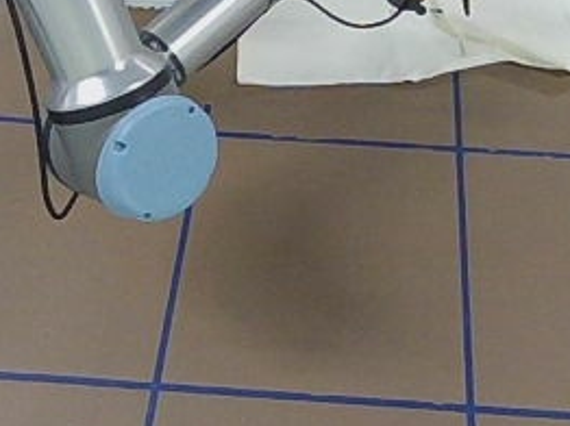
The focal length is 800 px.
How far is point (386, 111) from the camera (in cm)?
128.0
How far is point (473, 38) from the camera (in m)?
1.35
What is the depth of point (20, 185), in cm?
119.8
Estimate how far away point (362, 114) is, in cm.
127.7
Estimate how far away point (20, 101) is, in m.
1.29
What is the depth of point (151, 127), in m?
0.69
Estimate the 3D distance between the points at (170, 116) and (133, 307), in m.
0.47
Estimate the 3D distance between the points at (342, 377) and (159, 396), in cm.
23.3
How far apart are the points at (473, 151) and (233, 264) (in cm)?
40.7
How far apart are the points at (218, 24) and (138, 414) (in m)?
0.49
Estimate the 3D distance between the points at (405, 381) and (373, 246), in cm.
19.8
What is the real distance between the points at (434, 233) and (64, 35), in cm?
65.0
